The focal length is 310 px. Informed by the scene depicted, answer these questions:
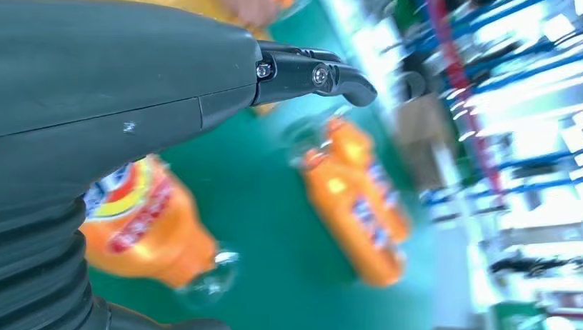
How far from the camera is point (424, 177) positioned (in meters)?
0.865

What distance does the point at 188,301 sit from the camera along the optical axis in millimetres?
266

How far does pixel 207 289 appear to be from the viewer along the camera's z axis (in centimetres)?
28.3

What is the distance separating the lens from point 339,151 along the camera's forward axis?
47.3 centimetres

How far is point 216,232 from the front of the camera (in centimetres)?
30.6

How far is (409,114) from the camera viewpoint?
0.905 m
